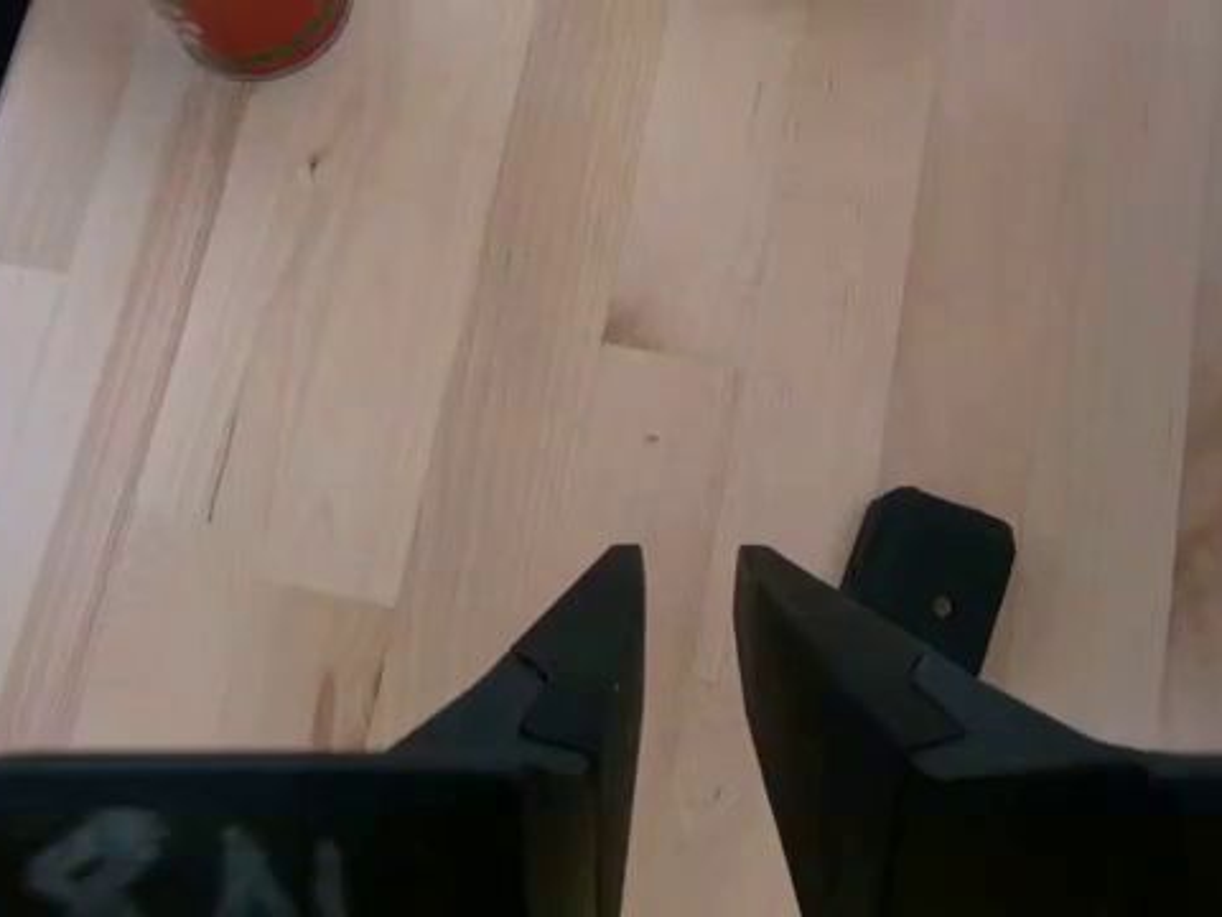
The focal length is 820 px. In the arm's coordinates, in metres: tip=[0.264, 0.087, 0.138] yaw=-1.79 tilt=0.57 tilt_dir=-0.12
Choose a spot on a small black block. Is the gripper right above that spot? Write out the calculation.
Small black block: at (940, 574)
Spot straight below the gripper: (677, 616)
Error right in the picture ~ 0.075 m
Error up in the picture ~ 0.012 m
Picture right, in the arm's axes = (cos(yaw), sin(yaw)) = (cos(-1.79), sin(-1.79)) = (-0.217, -0.976)
Picture up, in the arm's axes = (-sin(yaw), cos(yaw)) = (0.976, -0.217)
Move = error right * picture right + error up * picture up = 0.075 * (-0.217, -0.976) + 0.012 * (0.976, -0.217) = (-0.005, -0.076) m
Target = tip + move = (0.264, 0.087) + (-0.005, -0.076) = (0.259, 0.011) m
Distance to move = sqrt((-0.005)**2 + (-0.076)**2) = 0.076 m
Lined up (within 0.02 m)? 0.076 >= 0.02, so no
